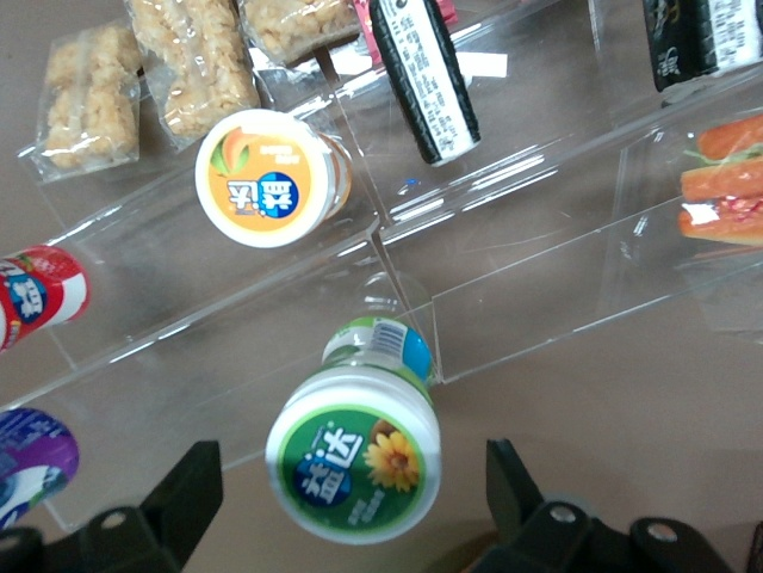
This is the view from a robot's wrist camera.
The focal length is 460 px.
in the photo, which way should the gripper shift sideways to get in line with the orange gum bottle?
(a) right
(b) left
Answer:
(b)
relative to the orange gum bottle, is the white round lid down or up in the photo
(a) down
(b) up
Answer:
(a)
